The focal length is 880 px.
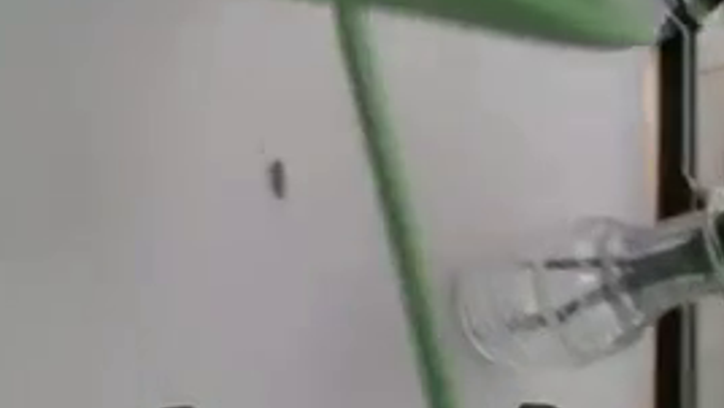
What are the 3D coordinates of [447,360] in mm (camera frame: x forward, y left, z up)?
(443, -42, -79)

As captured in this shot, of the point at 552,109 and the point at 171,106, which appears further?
the point at 552,109

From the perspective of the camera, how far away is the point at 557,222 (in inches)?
21.57

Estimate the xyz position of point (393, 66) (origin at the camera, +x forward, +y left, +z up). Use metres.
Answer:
(0.489, -0.015, 0.073)

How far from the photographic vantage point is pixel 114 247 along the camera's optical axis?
0.334m

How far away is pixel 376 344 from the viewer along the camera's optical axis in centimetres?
41.3

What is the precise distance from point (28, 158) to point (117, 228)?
43 mm

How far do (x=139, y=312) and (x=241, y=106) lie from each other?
11.6 cm

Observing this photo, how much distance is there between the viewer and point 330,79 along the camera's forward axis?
45.1cm

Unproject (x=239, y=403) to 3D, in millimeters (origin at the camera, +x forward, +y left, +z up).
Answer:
(348, 50, -81)

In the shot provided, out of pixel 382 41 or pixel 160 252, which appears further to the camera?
pixel 382 41

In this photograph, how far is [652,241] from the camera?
39.9 cm

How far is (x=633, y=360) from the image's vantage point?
1.839 feet

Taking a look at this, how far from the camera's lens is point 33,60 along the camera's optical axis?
0.337 meters

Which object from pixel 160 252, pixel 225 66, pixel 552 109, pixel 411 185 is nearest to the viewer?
pixel 160 252

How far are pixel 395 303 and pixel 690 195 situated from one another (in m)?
0.299

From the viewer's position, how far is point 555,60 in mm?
608

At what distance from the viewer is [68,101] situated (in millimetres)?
342

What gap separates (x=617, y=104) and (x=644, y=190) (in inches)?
2.51

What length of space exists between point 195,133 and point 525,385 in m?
0.227

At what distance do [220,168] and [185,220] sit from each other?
1.30 inches

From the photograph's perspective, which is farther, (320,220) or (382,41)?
(382,41)

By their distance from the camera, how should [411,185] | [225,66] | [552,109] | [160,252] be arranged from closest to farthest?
[160,252] < [225,66] < [411,185] < [552,109]
